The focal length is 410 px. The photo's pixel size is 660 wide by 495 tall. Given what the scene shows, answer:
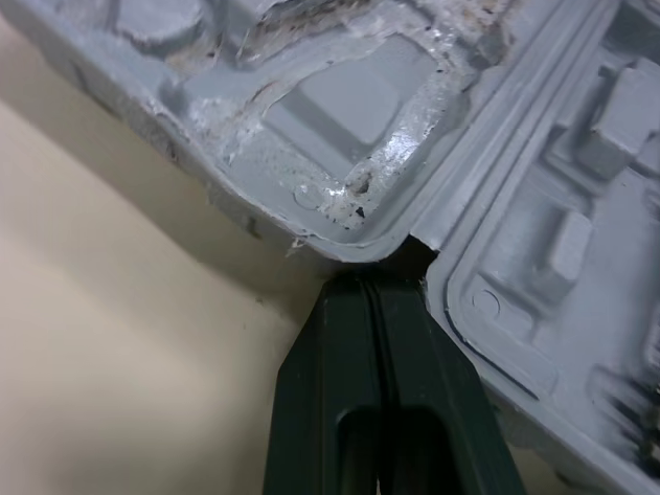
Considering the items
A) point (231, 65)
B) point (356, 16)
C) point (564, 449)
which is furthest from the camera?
point (356, 16)

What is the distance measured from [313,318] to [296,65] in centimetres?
6.7

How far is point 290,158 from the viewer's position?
9.7cm

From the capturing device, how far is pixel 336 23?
4.48 inches

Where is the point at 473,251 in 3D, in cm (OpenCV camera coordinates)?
(3.1, 0.1, 8.9)

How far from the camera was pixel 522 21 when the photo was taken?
130 mm

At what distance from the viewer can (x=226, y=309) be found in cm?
10.1

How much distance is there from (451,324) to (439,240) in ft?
0.056

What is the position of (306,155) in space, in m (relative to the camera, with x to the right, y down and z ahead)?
(-0.006, -0.022, 0.099)

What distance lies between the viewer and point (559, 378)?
9.7 cm

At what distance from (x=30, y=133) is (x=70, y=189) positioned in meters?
0.022

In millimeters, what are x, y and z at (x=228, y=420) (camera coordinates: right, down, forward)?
(-23, 38, 90)

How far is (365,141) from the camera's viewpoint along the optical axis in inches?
4.09

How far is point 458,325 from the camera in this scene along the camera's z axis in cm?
7.9

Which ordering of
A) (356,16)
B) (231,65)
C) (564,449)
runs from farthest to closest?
(356,16) → (231,65) → (564,449)

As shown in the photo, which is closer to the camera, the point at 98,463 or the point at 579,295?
the point at 98,463

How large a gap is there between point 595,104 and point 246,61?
114 mm

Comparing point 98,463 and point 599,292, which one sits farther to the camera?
point 599,292

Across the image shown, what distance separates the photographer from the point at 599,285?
114 millimetres

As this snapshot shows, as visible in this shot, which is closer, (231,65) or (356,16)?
(231,65)

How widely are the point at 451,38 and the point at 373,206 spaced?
6.8cm

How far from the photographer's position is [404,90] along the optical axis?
0.114m
